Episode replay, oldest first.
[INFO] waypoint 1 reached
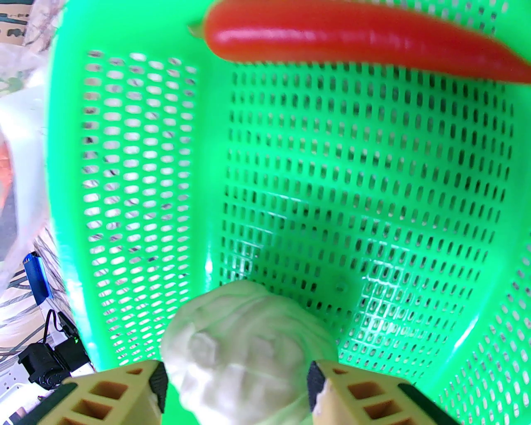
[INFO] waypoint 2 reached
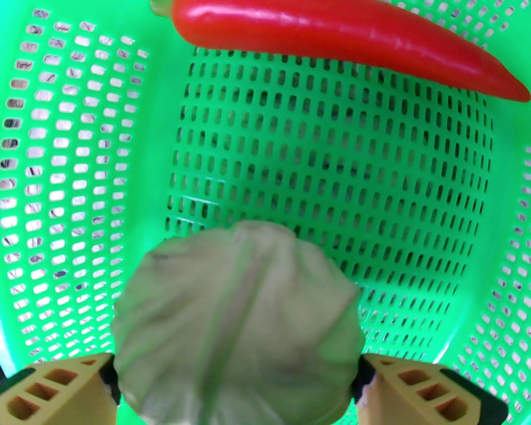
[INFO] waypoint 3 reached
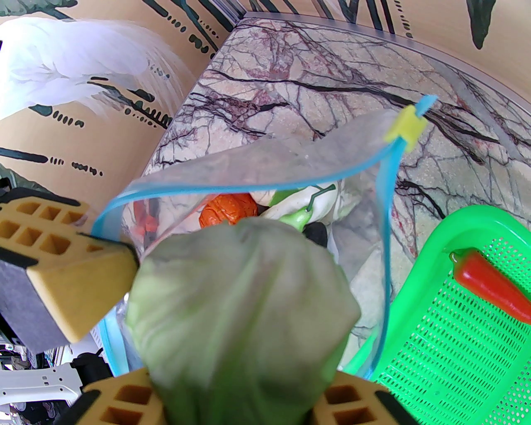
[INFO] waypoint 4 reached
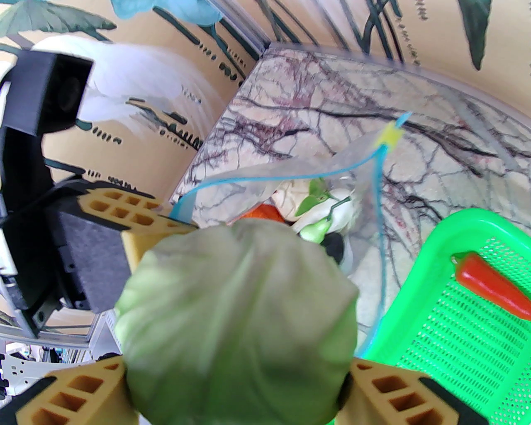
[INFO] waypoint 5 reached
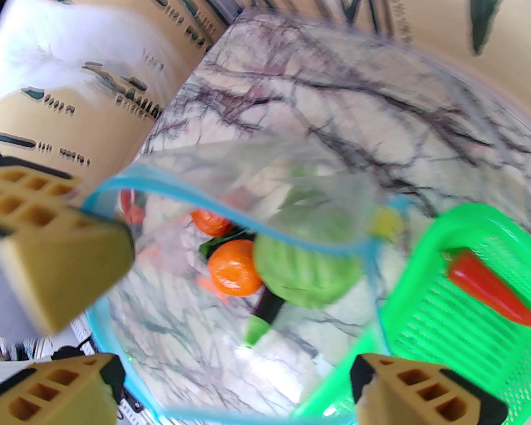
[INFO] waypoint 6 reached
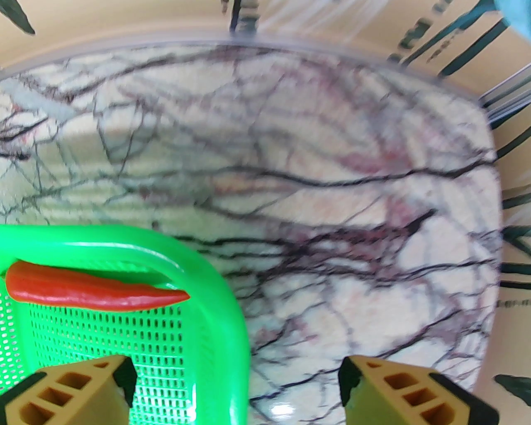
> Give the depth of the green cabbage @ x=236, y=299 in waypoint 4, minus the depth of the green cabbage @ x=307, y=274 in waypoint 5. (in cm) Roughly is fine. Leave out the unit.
-12
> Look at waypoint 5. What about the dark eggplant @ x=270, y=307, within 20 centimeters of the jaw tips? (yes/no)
yes
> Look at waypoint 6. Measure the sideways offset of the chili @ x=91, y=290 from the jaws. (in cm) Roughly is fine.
left 12
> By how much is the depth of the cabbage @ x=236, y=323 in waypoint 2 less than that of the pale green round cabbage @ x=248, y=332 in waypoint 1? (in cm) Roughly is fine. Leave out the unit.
4
